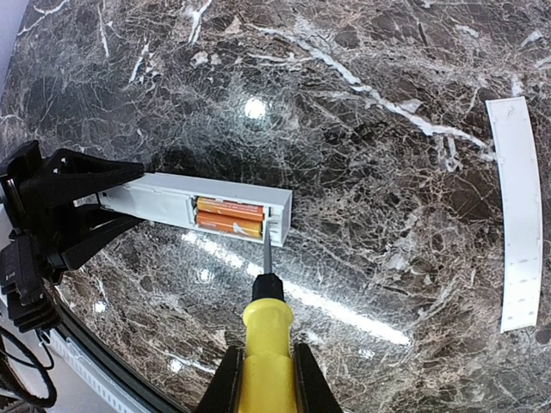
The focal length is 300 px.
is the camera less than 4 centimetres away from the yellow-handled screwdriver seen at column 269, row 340 no
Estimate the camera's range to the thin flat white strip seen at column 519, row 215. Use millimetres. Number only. 134
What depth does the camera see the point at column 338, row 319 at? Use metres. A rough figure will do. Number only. 0.19
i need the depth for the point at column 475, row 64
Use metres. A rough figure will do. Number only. 0.14
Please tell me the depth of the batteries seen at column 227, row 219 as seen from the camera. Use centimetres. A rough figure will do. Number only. 18
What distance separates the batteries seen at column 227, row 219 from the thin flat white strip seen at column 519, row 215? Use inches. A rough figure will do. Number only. 7
